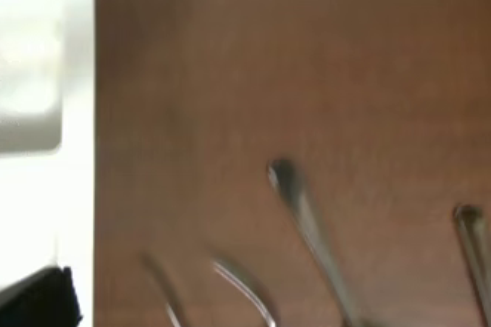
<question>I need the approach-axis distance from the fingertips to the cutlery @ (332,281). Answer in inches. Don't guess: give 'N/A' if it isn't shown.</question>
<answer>6.6 inches</answer>
